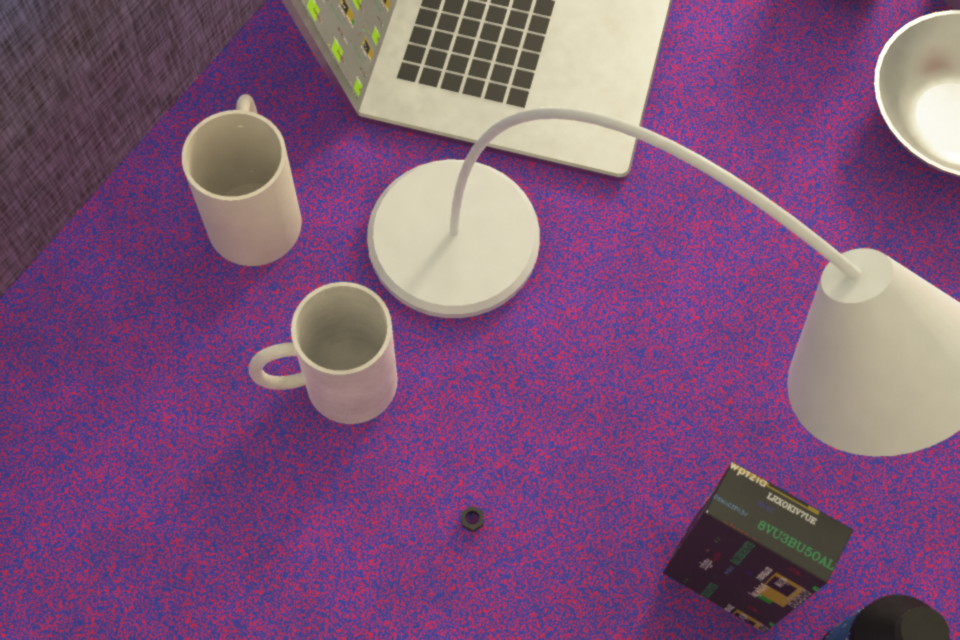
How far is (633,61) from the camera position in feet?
3.714

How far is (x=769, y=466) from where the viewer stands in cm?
100.7

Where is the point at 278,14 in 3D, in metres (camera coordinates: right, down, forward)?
(-0.175, -0.266, 1.158)

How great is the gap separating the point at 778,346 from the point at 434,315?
0.271 meters

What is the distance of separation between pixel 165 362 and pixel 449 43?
36.1cm

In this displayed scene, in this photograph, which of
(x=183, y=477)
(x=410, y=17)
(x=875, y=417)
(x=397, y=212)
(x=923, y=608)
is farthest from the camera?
(x=410, y=17)

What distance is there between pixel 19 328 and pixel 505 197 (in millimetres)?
395

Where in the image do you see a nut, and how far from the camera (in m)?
(477, 513), 0.982 m

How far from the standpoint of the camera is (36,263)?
1061 millimetres

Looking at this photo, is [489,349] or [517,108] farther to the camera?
[517,108]

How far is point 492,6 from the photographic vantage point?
3.772ft

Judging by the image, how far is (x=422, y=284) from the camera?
104.1 centimetres

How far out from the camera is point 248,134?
101.7cm

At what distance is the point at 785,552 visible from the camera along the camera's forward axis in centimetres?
80.5

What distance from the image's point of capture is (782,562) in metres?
0.812

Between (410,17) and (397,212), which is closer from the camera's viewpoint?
(397,212)

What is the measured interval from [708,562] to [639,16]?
0.497 metres

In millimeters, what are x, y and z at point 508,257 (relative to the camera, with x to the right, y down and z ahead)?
(23, -49, 1051)
